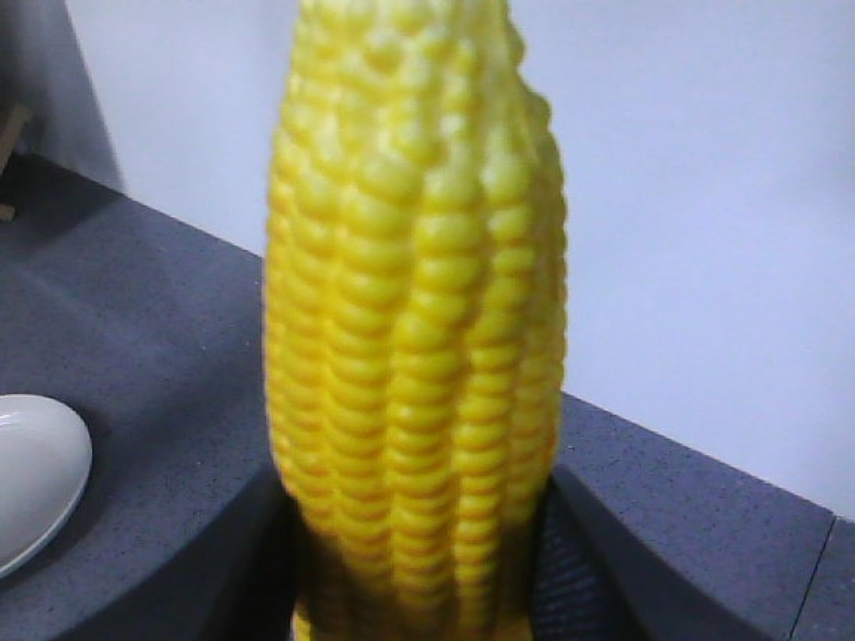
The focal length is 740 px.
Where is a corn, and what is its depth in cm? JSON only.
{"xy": [414, 286], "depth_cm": 7.8}
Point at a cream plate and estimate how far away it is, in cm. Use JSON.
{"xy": [18, 449], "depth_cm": 65.0}
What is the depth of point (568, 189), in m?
0.518
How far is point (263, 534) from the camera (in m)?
0.089
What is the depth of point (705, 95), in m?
0.419
